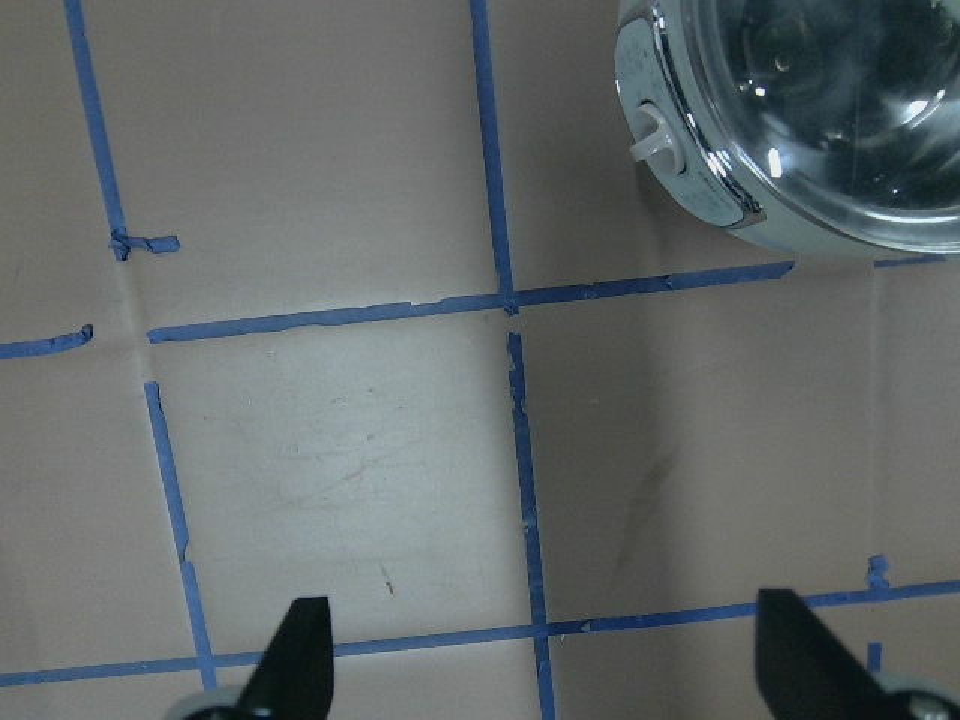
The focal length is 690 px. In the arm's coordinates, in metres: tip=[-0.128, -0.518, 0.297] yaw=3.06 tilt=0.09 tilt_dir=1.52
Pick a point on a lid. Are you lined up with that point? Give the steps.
Lid: at (834, 93)
Where the gripper would land: (501, 361)
Gap right in the image ≈ 0.178 m
Gap up in the image ≈ 0.155 m
Image right, in the arm's axes = (cos(yaw), sin(yaw)) = (cos(3.06), sin(3.06)) = (-0.997, 0.082)
Image up, in the arm's axes = (-sin(yaw), cos(yaw)) = (-0.082, -0.997)
Move = gap right × image right + gap up × image up = 0.178 × (-0.997, 0.082) + 0.155 × (-0.082, -0.997) = (-0.190, -0.140) m
New position = tip + move = (-0.128, -0.518) + (-0.190, -0.140) = (-0.318, -0.658) m
Length of the move = √((-0.190)² + (-0.140)²) = 0.236 m
Lined up (within 0.02 m)? 0.236 ≥ 0.02, so no
